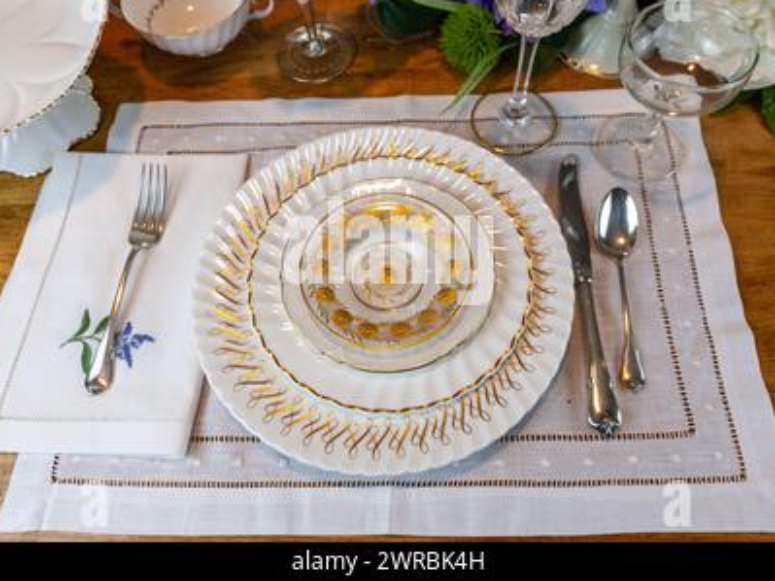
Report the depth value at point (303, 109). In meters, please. Approximately 0.76m
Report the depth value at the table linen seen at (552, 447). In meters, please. Approximately 0.60m
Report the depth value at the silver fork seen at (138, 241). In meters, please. Approximately 0.67m
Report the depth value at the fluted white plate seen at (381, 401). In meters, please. Approximately 0.58m
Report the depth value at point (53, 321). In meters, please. Approximately 0.64m
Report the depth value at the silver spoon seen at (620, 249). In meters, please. Approximately 0.66m
